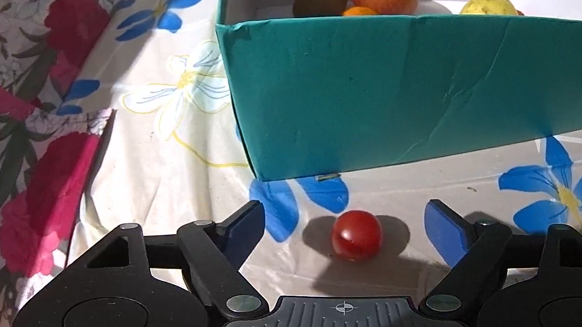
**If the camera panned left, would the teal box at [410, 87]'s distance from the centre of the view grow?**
yes

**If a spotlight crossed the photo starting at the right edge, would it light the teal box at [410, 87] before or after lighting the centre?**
before

